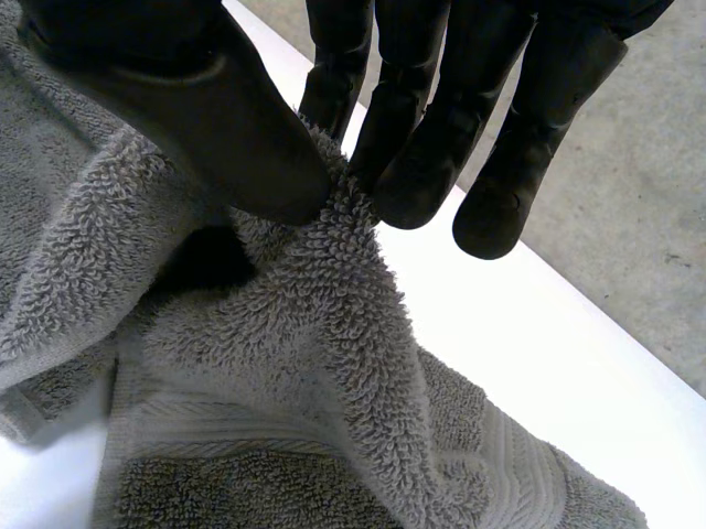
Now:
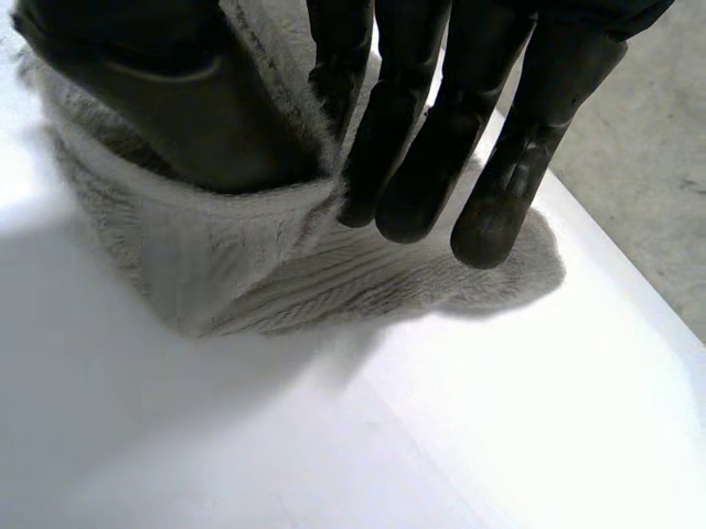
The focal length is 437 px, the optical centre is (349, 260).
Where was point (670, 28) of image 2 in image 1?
[619, 122]
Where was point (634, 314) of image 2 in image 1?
[638, 396]
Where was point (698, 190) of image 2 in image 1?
[684, 263]
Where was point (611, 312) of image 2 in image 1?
[608, 397]
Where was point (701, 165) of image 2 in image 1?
[680, 240]
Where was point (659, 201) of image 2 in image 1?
[648, 276]
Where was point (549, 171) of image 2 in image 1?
[537, 256]
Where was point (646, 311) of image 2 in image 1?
[654, 391]
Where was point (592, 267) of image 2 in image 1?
[585, 350]
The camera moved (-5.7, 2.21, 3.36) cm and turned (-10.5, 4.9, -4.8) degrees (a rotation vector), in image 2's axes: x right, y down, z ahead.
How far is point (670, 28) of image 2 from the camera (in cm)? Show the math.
Same point in image 1: (619, 122)
Lens distortion: small
Corrected for the turn = (619, 122) rotated by (10.5, -4.9, 4.8) degrees = (601, 60)
Disparity in x = 601 - 670 = -69 px
Pixels from centre = 601 - 349 = 252 px
Depth = (focal length * move right - pixels from centre * move ahead) / disparity = (437 * (-5.7) - 252 * 3.36) / (-69) = (-2490.9 - 846.72) / (-69) = -3337.62 / (-69) = 48.4 cm
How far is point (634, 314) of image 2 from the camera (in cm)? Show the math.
Same point in image 1: (638, 396)
Lens distortion: small
Corrected for the turn = (638, 396) rotated by (10.5, -4.9, 4.8) degrees = (569, 328)
Disparity in x = 569 - 634 = -65 px
Pixels from centre = 569 - 349 = 220 px
Depth = (focal length * move right - pixels from centre * move ahead) / disparity = (437 * (-5.7) - 220 * 3.36) / (-65) = (-2490.9 - 739.2) / (-65) = -3230.1 / (-65) = 49.7 cm
